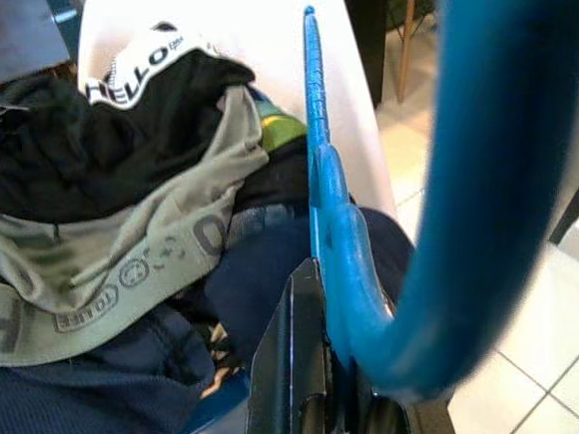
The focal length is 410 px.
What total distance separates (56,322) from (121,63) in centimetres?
21.5

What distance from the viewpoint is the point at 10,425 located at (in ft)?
0.446

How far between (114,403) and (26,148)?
0.572 feet

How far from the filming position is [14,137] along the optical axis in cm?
24.9

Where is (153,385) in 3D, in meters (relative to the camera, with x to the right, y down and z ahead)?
(-0.054, 0.067, 0.158)

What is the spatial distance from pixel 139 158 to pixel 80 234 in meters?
0.059

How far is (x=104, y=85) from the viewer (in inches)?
11.79

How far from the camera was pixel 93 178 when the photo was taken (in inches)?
9.59

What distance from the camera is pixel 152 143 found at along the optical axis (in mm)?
260

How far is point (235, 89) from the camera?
0.899ft

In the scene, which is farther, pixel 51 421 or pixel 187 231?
pixel 187 231

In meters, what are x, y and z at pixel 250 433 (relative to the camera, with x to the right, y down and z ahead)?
(-0.006, 0.033, 0.061)

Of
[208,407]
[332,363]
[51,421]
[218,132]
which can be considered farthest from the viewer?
[218,132]

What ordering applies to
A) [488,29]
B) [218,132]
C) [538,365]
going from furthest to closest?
[538,365] > [218,132] > [488,29]

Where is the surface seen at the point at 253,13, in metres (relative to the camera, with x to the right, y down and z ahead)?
(-0.034, -0.189, 0.372)

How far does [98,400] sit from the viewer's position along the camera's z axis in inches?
5.88

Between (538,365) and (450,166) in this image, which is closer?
(450,166)

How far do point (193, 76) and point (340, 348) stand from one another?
25.0 centimetres

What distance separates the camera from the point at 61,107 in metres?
0.268

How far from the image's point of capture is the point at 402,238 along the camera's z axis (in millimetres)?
232

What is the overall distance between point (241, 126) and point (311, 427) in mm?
226

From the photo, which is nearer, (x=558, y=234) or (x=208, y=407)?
(x=208, y=407)
